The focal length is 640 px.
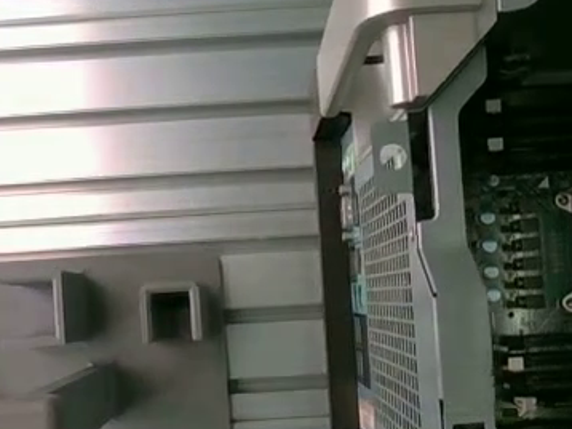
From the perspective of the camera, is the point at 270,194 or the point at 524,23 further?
the point at 270,194

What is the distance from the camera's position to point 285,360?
358 mm

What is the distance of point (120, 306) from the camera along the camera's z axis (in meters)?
0.350

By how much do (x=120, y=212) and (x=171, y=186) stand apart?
0.108 ft

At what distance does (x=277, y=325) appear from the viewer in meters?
0.360

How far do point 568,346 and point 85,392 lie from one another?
0.831 feet

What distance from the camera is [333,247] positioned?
13.73 inches

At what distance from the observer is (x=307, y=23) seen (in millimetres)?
384

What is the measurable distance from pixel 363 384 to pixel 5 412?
18.0 cm

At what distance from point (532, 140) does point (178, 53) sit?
8.05 inches

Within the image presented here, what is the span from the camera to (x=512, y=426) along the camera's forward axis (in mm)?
340

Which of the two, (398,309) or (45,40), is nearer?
(398,309)

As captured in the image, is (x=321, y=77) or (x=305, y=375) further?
(x=305, y=375)

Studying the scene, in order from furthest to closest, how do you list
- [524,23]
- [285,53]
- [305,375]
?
1. [285,53]
2. [305,375]
3. [524,23]

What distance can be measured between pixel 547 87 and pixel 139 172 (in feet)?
0.757

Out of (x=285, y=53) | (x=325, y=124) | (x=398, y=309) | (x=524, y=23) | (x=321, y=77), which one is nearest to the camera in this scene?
(x=398, y=309)

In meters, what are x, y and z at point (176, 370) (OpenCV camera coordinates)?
(-0.061, 0.088, 0.347)

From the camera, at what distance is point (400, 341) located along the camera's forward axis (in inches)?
9.57

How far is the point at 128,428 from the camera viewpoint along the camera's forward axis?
0.341 meters

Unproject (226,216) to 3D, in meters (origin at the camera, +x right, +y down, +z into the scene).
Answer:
(-0.035, 0.002, 0.366)

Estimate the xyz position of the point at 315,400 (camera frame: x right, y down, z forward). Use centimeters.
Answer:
(1.7, 10.6, 35.6)

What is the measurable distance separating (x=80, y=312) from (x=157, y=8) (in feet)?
0.598

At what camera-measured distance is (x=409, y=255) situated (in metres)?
0.221
